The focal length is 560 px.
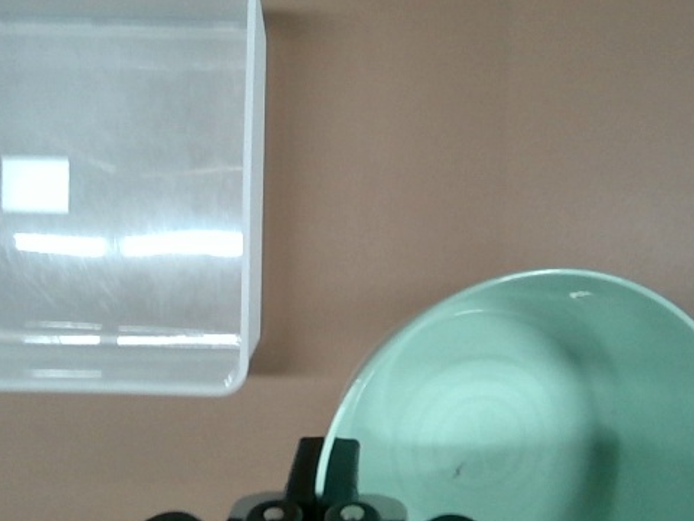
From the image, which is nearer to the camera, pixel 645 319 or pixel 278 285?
pixel 645 319

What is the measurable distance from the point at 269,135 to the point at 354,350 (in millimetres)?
159

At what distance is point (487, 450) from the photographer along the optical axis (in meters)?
0.193

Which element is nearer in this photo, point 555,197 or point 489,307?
point 489,307

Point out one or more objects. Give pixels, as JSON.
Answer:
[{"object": "clear box", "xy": [247, 143]}]

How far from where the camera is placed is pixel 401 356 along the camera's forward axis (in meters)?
0.184

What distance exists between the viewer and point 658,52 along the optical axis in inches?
15.26

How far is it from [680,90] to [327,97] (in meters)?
0.246

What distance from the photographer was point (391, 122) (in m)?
0.387

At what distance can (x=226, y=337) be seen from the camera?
0.386 metres

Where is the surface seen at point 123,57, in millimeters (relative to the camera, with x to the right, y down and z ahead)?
(-152, -138, 390)

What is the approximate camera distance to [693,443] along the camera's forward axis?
0.164 meters

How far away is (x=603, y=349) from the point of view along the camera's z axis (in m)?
0.179

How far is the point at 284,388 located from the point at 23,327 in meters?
0.184

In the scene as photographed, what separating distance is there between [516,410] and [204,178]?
27.3 centimetres

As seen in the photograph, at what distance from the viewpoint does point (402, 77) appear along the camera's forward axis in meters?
0.388

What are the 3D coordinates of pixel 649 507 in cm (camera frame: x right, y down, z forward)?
(9.6, 7.9, 17.2)

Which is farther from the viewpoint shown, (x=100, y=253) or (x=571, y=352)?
(x=100, y=253)
